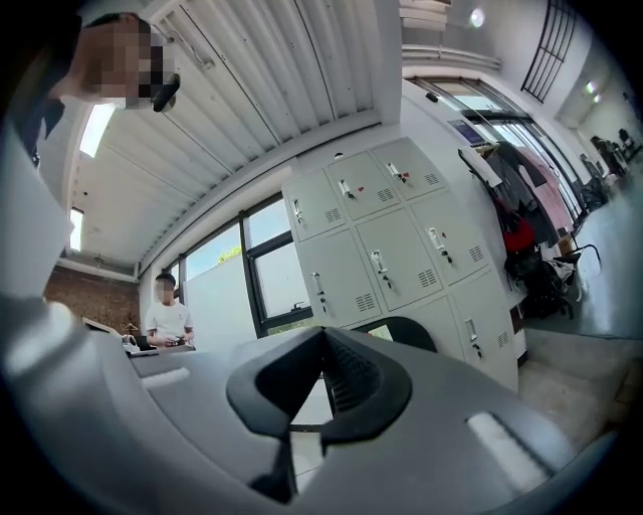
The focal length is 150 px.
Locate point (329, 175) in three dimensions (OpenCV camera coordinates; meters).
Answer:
(0.023, -0.456, 0.831)

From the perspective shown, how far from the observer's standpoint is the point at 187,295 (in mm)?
1962

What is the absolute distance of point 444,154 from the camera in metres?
1.12

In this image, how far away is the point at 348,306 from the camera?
62.6 centimetres

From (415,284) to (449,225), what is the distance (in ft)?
1.10

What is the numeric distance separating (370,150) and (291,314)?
154.0cm

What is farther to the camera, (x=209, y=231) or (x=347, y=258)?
(x=209, y=231)

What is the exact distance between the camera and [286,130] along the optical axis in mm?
1445

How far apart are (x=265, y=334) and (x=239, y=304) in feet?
1.61

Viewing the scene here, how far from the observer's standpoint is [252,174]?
63.90 inches

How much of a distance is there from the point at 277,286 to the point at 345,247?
3.743 ft

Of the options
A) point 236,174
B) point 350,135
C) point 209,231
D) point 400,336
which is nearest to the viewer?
point 400,336

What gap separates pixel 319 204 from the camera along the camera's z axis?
79.2 centimetres

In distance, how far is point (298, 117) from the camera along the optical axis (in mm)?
1337

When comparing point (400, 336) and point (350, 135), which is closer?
point (400, 336)

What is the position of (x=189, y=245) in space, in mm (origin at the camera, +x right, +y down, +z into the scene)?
(-2390, -132, 2142)

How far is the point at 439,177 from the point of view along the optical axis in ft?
2.18
